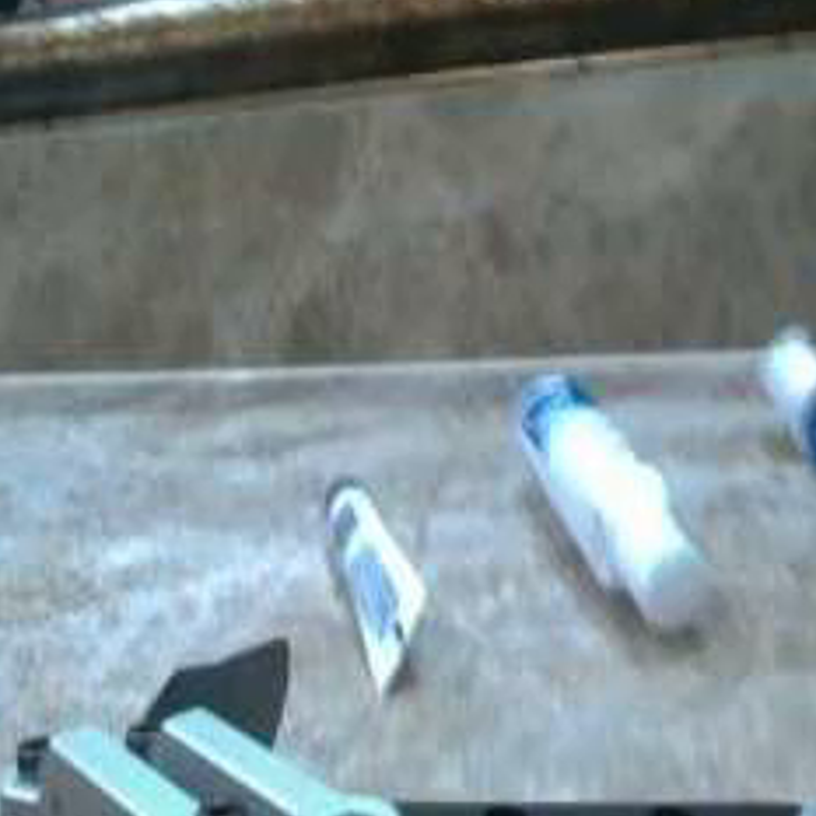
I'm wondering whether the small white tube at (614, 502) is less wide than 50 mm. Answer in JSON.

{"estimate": true}

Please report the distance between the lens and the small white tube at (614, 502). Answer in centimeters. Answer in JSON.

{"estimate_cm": 43.7}

